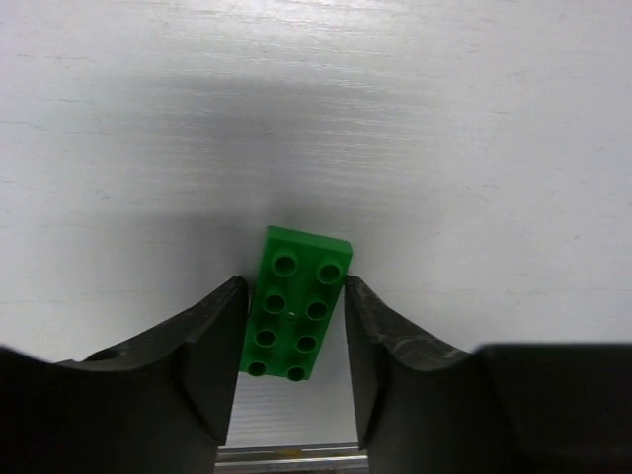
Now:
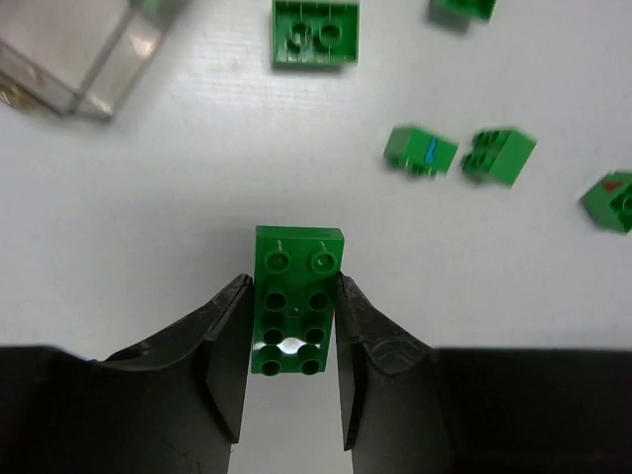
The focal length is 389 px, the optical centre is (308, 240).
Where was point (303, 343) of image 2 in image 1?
moved
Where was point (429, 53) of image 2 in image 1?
out of view
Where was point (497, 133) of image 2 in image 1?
out of view
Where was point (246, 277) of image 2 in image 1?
on the gripper
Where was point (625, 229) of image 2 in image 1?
out of view
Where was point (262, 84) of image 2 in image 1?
out of view
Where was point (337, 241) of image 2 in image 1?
moved
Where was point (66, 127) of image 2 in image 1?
out of view
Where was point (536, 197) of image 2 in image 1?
out of view
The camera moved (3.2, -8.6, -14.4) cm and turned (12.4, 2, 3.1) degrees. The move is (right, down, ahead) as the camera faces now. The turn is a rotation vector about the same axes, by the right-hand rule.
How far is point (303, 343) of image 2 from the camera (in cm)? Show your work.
Same point in image 1: it moved, so can't triangulate
Estimated depth ~ 15.5 cm
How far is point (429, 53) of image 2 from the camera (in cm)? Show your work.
Same point in image 1: out of view, so can't triangulate
Estimated depth ~ 24.4 cm
